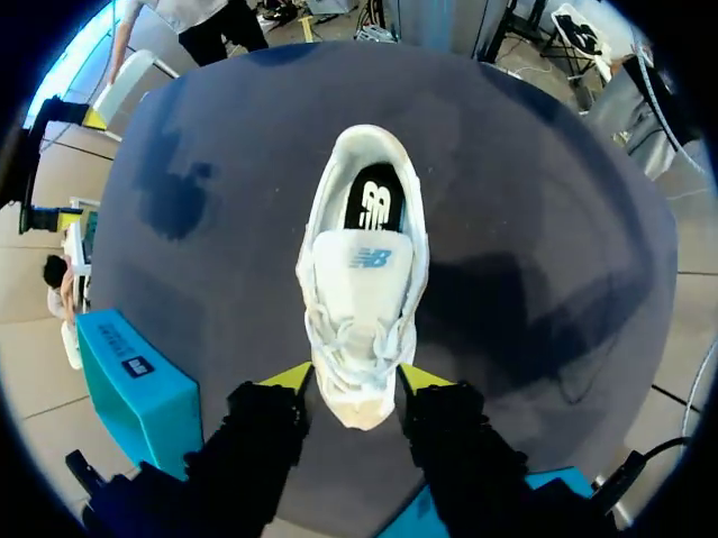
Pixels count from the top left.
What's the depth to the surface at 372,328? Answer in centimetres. 17.4 centimetres
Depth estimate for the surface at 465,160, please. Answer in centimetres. 24.8 centimetres
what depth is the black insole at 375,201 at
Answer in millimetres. 211 millimetres
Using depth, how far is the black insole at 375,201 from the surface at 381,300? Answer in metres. 0.093 metres
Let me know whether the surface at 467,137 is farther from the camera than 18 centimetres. yes
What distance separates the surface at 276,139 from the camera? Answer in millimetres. 285 millimetres
